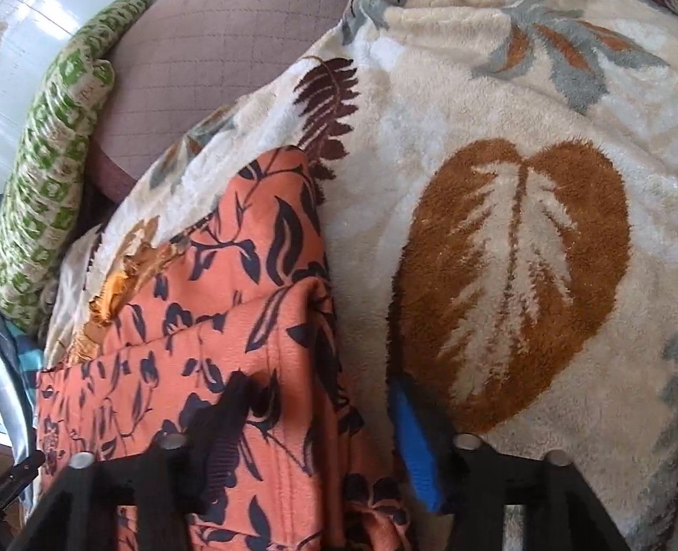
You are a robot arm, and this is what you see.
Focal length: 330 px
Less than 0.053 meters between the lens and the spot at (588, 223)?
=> no
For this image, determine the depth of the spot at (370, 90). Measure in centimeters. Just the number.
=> 21.3
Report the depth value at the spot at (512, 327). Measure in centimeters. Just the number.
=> 11.2
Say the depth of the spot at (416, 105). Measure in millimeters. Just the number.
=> 186
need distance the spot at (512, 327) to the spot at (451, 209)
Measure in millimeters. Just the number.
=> 64
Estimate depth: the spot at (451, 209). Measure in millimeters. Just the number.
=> 148
